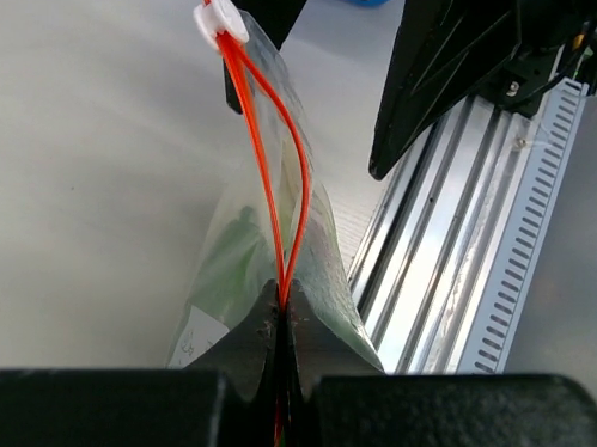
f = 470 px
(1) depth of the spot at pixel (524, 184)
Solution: 45.0 cm
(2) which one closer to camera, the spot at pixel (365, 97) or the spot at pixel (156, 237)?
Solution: The spot at pixel (156, 237)
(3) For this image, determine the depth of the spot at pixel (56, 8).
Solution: 41.2 cm
